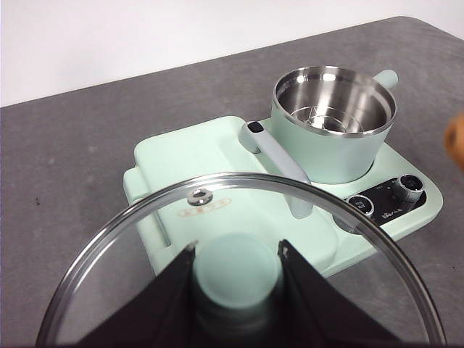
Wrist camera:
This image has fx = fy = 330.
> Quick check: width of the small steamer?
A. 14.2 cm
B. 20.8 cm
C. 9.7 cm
A
